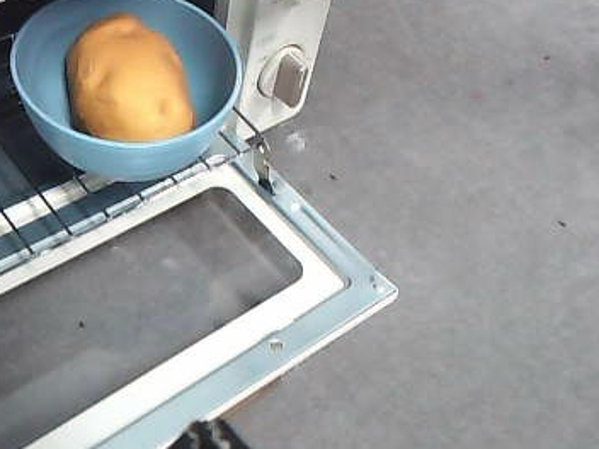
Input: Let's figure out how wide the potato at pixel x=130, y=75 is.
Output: About 6.0 centimetres.
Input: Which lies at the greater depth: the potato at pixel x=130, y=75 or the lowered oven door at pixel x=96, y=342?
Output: The lowered oven door.
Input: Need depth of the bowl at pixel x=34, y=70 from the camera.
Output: About 41.4 centimetres.
